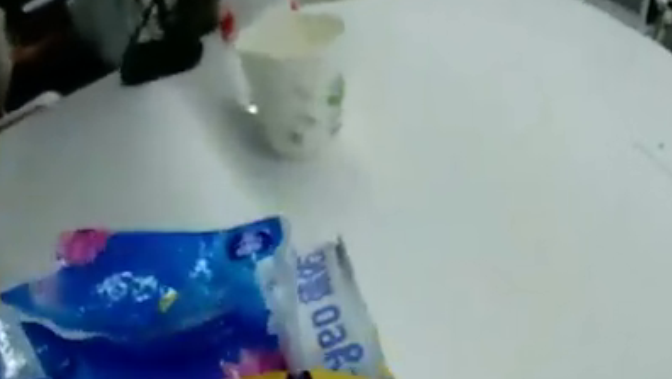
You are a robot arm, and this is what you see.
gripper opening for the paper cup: 0.05 m
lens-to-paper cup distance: 0.18 m
